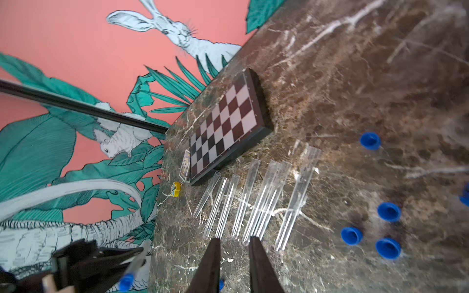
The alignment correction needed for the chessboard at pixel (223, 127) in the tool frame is 0.022 m left and 0.035 m down.
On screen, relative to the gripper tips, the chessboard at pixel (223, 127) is higher.
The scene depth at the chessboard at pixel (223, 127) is 0.375 m.
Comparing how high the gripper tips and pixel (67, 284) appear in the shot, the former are higher.
